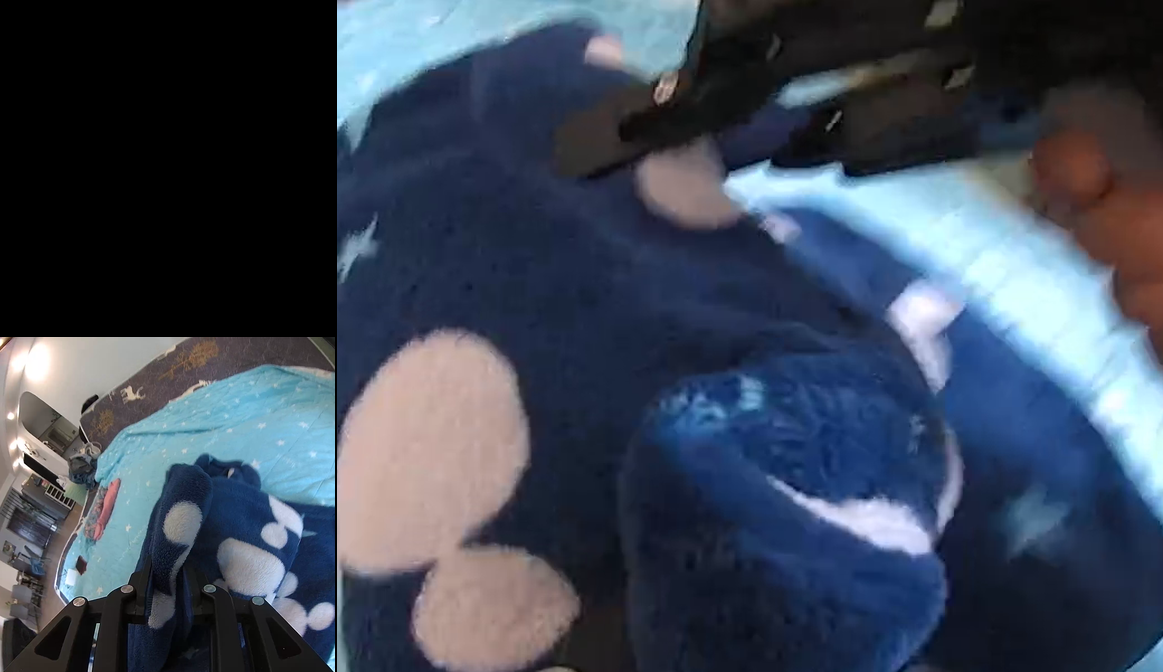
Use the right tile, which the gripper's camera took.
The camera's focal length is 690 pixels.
Point (x=1107, y=118) or point (x=1058, y=302): which one is nearer the camera?
[A] point (x=1058, y=302)
[B] point (x=1107, y=118)
-> B
So how far is point (x=1010, y=292) from point (x=653, y=44)?
[A] 65.1 centimeters
[B] 36.2 centimeters
[C] 117.3 centimeters
-> A
I want to know how far point (x=792, y=666) is from point (x=1143, y=60).
[A] 25.9 centimeters
[B] 13.7 centimeters
-> B
How far does the camera sit from point (x=1010, y=292)?
[A] 48.5 centimeters
[B] 24.8 centimeters
-> A
